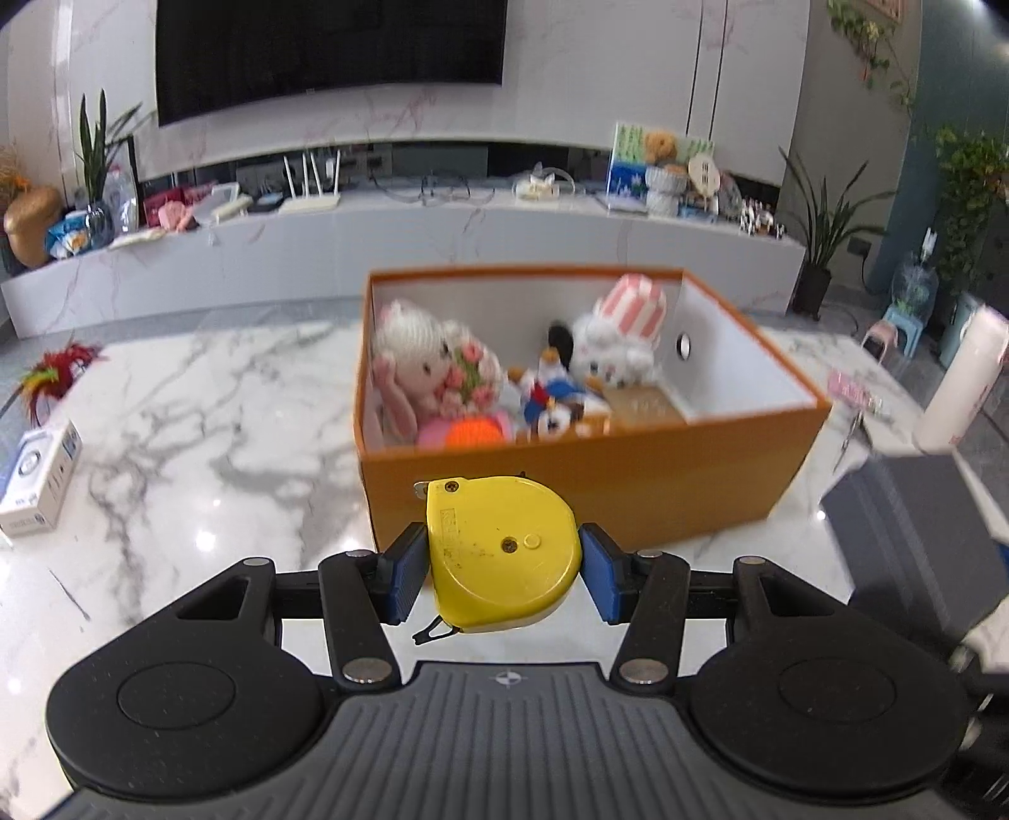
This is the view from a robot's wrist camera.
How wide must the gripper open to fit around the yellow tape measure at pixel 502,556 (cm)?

about 4.1 centimetres

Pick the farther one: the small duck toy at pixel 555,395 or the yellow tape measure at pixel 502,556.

the small duck toy

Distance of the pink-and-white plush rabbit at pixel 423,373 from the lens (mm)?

about 308 millimetres

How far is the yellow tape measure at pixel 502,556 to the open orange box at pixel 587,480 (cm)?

about 11.2 centimetres

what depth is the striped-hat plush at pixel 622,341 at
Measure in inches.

about 14.1 inches

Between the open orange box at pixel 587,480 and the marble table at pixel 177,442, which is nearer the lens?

the open orange box

